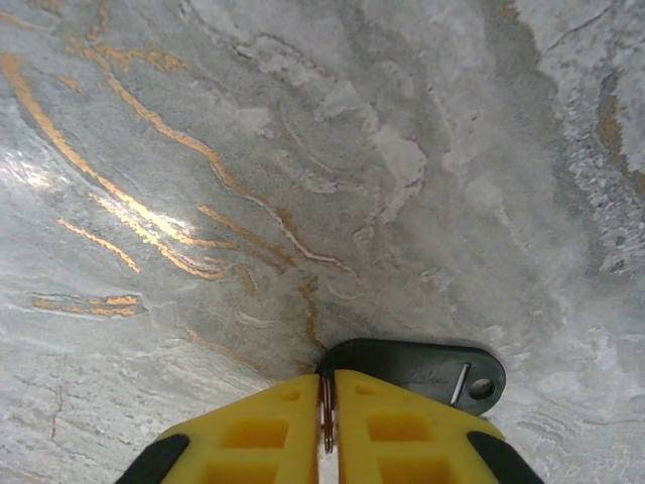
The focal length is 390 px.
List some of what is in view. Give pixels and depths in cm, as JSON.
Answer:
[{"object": "black key", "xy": [413, 368], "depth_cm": 9.7}, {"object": "bench", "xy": [302, 151], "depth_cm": 7.4}]

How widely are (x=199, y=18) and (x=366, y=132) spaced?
0.034m

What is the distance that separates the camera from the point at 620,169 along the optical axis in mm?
78

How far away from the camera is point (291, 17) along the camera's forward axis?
2.52 inches

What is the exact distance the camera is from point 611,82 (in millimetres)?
70

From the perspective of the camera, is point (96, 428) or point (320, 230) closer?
point (320, 230)

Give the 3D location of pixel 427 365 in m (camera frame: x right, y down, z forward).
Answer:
(0.026, 0.030, 0.096)

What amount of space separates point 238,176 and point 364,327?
45mm

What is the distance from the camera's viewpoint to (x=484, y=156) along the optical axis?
0.248 ft

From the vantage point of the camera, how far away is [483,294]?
9.0cm

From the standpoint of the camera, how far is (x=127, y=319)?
0.293 feet

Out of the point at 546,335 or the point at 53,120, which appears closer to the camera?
the point at 53,120

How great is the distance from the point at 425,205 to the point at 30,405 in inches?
4.33

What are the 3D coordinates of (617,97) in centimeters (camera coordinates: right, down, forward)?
(5.4, -2.7, 7.2)

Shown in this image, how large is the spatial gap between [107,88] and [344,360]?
0.246ft

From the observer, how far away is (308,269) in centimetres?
8.5

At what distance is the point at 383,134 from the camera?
73mm

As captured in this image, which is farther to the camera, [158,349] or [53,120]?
[158,349]
